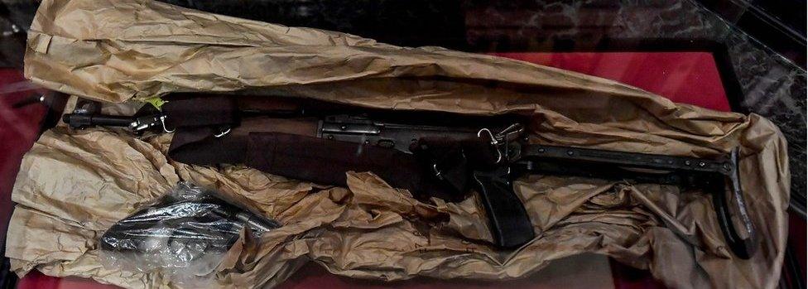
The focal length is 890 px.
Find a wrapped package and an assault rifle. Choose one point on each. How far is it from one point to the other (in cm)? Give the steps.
Wrapped package: at (180, 235), depth ≈ 113.2 cm
Assault rifle: at (421, 155), depth ≈ 114.1 cm
Gap across the image ≈ 32.4 cm
Depth gap = 114.1 - 113.2 = 0.9 cm
Straight-line distance = sqrt(gap across the image^2 + depth gap^2) = sqrt(32.4^2 + 0.9^2) = 32.4 cm
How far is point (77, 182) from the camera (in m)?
1.17
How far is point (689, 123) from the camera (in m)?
1.11
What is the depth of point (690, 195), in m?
1.13
